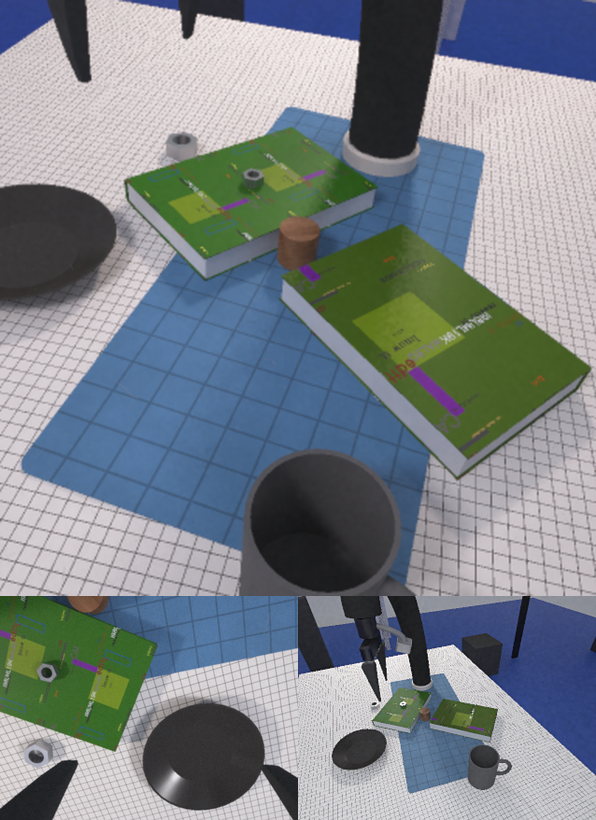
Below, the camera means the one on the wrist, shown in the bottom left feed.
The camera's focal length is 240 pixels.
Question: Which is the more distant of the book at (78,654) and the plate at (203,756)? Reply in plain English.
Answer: Looks like the plate.

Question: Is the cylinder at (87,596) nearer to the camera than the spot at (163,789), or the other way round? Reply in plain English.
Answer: The cylinder at (87,596), it seems.

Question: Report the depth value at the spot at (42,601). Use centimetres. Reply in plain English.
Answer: 25.1 centimetres from the camera.

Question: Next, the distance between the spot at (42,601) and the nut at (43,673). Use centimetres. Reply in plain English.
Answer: ~7.6 centimetres

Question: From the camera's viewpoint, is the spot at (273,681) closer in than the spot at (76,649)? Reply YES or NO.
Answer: NO

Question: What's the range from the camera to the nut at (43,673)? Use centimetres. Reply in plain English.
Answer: It's roughly 27.0 centimetres from the lens.

